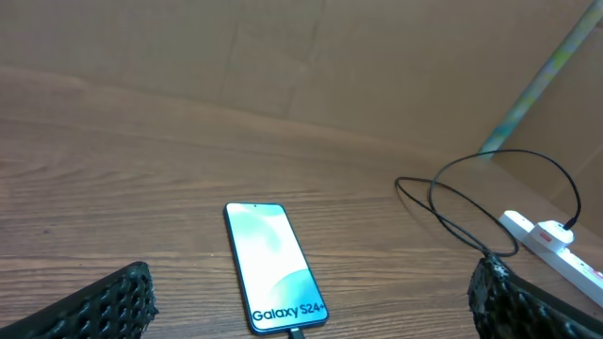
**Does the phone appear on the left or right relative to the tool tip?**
Left.

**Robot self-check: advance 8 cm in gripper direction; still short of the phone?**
Yes.

